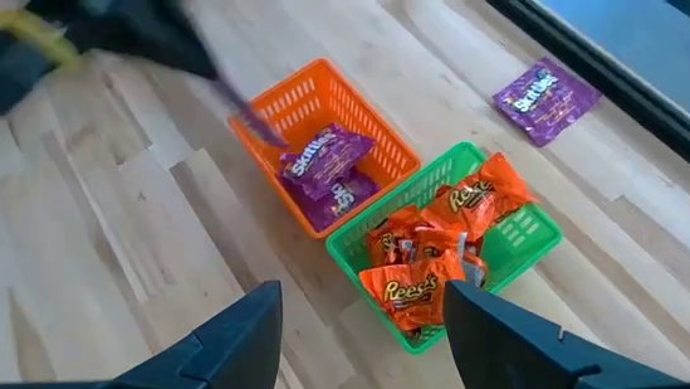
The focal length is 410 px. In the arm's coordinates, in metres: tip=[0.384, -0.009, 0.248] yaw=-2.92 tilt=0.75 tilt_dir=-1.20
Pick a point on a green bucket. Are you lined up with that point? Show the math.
Green bucket: at (525, 233)
Going straight down, the gripper lands at: (387, 362)
Offset right in the image ≈ 0.120 m
Offset up in the image ≈ 0.101 m
Image right, in the arm's axes = (cos(yaw), sin(yaw)) = (cos(-2.92), sin(-2.92)) = (-0.976, -0.220)
Image up, in the arm's axes = (-sin(yaw), cos(yaw)) = (0.220, -0.976)
Move = offset right × image right + offset up × image up = 0.120 × (-0.976, -0.220) + 0.101 × (0.220, -0.976) = (-0.095, -0.125) m
Goal = tip + move = (0.384, -0.009) + (-0.095, -0.125) = (0.289, -0.134) m
Length of the move = √((-0.095)² + (-0.125)²) = 0.157 m
Lined up (within 0.02 m)? 0.157 ≥ 0.02, so no
